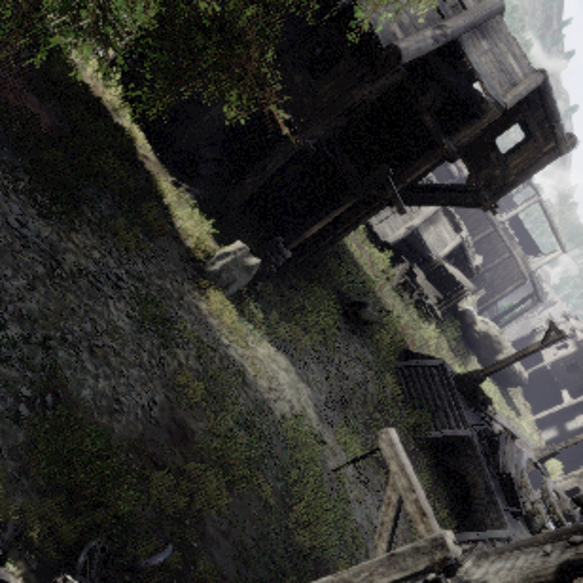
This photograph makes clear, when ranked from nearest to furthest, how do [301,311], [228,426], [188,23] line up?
[188,23] < [228,426] < [301,311]

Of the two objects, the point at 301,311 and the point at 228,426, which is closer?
the point at 228,426

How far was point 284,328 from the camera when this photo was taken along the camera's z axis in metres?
19.3

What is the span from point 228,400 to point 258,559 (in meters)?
3.68

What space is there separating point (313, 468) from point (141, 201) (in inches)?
313

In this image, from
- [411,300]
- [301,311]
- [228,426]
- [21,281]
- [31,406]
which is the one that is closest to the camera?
[31,406]

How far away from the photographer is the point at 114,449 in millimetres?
8382

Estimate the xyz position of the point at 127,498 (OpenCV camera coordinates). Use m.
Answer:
(-2.45, 3.09, 8.52)

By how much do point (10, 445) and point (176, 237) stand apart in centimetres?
911

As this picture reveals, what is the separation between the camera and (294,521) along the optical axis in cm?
1228

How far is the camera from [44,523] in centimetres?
700

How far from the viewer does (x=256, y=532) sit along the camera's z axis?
11.3 meters

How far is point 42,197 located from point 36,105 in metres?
3.38

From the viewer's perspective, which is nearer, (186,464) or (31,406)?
(31,406)

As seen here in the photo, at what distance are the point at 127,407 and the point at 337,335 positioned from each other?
44.0 ft

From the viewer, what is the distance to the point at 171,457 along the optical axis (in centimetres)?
1040

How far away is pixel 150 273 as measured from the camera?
1367 cm

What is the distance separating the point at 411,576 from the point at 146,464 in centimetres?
567

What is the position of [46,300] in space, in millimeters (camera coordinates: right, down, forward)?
(-4172, 179, 10097)

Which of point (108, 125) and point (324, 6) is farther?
point (324, 6)

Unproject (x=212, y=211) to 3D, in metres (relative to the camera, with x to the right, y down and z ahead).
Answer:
(-2.40, -2.28, 18.50)

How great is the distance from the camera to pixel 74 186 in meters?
13.0

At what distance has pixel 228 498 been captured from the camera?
10.9 m
